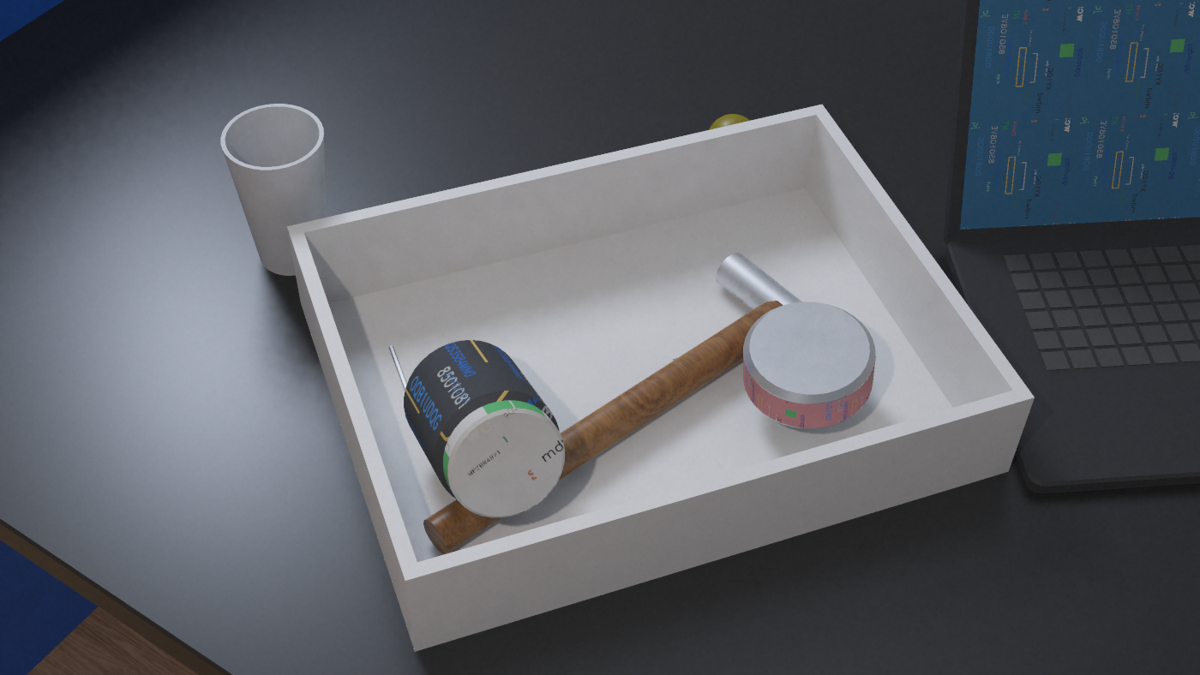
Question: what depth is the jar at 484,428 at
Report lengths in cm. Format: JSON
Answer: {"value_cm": 88.8}

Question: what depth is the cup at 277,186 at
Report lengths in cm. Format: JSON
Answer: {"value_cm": 103.7}

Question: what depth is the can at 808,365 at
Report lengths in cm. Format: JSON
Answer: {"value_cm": 98.3}

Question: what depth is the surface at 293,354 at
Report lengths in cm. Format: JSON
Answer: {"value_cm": 106.1}

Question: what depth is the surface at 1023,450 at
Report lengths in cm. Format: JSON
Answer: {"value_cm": 100.1}

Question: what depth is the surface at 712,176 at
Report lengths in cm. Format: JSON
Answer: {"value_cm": 113.6}

